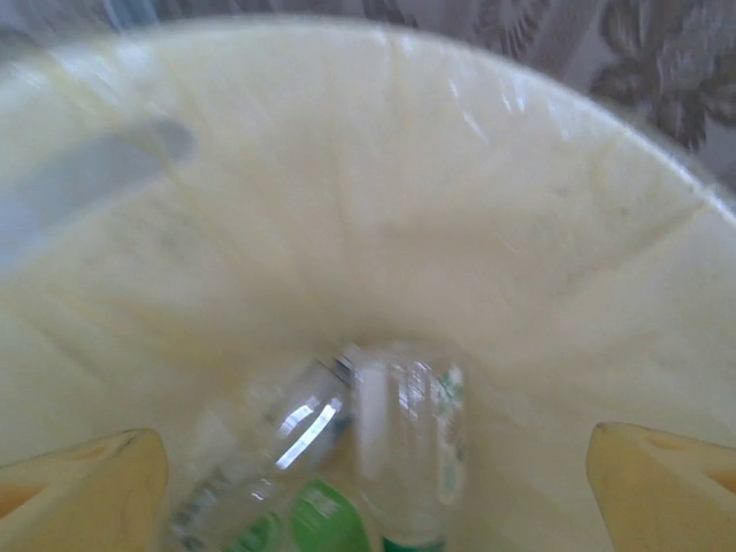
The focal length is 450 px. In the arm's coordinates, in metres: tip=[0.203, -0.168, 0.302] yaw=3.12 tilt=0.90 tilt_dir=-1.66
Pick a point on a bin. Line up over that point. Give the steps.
Bin: at (346, 173)
Where the gripper would land: (349, 480)
Offset right in the image ≈ -0.006 m
Offset up in the image ≈ 0.116 m
Image right, in the arm's axes = (cos(yaw), sin(yaw)) = (cos(3.12), sin(3.12)) = (-1.000, 0.022)
Image up, in the arm's axes = (-sin(yaw), cos(yaw)) = (-0.022, -1.000)
Move = offset right * image right + offset up * image up = -0.006 * (-1.000, 0.022) + 0.116 * (-0.022, -1.000) = (0.003, -0.116) m
Target = tip + move = (0.203, -0.168) + (0.003, -0.116) = (0.206, -0.284) m
Distance to move = sqrt(0.003^2 + (-0.116)^2) = 0.116 m
Lined up to begin with (within 0.02 m)? 0.116 >= 0.02, so no
